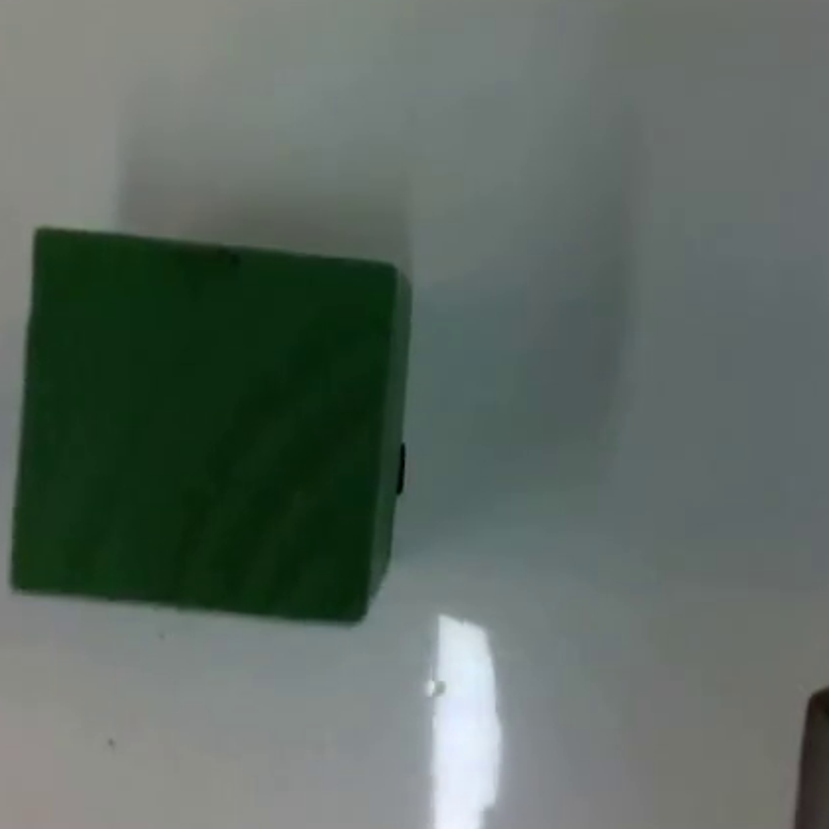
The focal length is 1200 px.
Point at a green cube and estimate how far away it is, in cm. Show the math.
Location: (216, 391)
Edges: (192, 606), (229, 247)
Apparent size = sqrt((229 - 192)**2 + (606 - 247)**2) = 361 px
Real size ~ 5.2 cm
Depth = focal length * real size / apparent size = 1200 * 5.2 / 361 = 17.3 cm
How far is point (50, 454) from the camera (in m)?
0.173
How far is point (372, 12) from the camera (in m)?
0.218
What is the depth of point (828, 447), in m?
0.216
